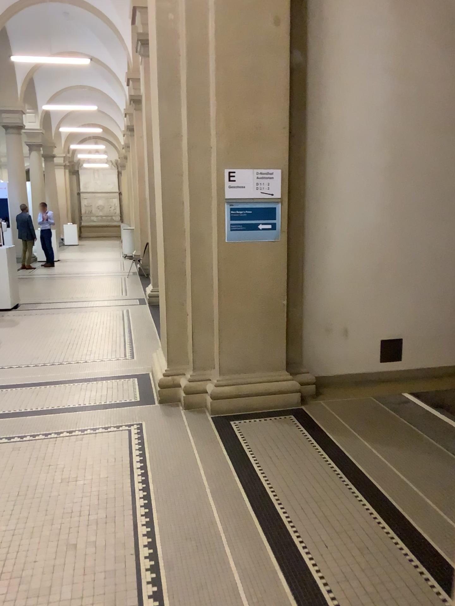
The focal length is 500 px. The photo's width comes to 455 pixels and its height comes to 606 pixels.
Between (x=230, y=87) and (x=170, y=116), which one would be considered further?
(x=170, y=116)

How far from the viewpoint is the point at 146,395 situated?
4.16 meters

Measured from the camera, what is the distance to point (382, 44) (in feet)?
13.1

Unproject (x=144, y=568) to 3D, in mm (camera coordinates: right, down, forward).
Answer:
(-358, 1148, 2182)

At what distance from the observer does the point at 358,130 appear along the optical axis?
4.07 meters

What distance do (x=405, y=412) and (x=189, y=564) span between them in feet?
7.26

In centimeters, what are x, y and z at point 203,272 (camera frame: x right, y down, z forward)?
(-18, -24, 390)

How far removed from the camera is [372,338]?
14.5 feet

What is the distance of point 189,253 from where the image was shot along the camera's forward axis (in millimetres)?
3924

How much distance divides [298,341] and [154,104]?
7.27 feet

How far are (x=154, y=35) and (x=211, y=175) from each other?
1.13 m

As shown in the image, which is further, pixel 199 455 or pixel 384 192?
pixel 384 192

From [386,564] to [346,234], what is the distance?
8.70ft

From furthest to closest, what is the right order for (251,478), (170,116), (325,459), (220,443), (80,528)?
(170,116)
(220,443)
(325,459)
(251,478)
(80,528)

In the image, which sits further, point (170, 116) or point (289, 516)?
point (170, 116)

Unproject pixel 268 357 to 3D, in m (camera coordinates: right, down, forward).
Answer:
(0.32, 0.43, 3.93)

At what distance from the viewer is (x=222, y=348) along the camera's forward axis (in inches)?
153

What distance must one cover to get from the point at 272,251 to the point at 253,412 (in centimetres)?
123

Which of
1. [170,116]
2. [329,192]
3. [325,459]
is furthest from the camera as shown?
[329,192]

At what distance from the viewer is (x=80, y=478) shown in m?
2.92

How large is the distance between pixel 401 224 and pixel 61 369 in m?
3.36

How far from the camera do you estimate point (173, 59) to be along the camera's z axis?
3.71 m

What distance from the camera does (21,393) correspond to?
4264 mm
